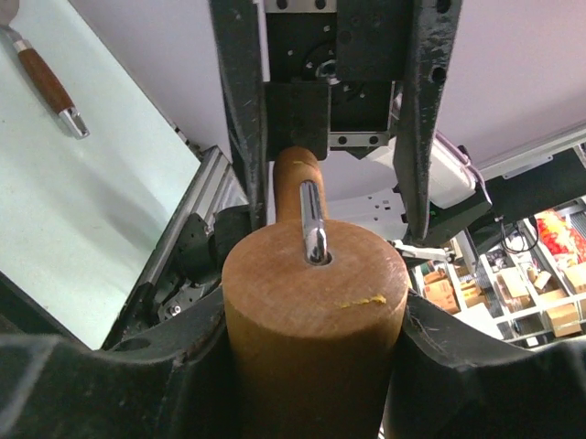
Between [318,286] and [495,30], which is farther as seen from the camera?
[495,30]

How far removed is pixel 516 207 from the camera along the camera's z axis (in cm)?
91.3

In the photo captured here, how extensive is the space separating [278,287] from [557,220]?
4.968 m

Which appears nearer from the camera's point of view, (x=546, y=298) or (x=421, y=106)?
(x=421, y=106)

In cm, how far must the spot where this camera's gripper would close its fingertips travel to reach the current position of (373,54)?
13.0

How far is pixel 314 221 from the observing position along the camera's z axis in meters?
0.096

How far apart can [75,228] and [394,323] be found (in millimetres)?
474

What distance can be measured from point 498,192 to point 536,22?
1.371ft

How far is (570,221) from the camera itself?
4.161 meters

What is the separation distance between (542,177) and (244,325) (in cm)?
100.4

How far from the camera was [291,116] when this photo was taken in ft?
0.770

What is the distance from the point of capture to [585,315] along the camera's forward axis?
3771 mm

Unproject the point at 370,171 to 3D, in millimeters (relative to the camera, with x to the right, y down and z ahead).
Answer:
(165, -102, 825)

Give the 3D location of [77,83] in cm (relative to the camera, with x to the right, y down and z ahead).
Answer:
(-29.4, -18.6, 55.8)

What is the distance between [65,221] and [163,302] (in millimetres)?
425

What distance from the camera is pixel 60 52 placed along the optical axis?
55.3 centimetres

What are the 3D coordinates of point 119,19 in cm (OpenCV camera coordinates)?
(-29.3, -34.0, 68.6)

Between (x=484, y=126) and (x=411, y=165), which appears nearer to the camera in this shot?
(x=411, y=165)

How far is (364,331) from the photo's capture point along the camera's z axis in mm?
75

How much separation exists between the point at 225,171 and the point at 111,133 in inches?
10.75

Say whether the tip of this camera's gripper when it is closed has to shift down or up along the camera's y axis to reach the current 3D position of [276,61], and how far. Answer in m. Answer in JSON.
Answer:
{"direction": "up", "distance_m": 0.109}

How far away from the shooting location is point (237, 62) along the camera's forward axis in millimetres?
194

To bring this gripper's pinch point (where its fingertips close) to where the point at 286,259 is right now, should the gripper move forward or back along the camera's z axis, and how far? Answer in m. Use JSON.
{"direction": "back", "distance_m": 0.058}

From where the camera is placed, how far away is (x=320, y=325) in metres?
0.075

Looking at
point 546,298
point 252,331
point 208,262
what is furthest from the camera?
point 546,298

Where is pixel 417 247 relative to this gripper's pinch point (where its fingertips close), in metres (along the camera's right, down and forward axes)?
(0.163, 0.020, 0.383)

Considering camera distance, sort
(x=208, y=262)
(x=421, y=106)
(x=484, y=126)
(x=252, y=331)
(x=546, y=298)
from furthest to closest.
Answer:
(x=546, y=298), (x=484, y=126), (x=208, y=262), (x=421, y=106), (x=252, y=331)
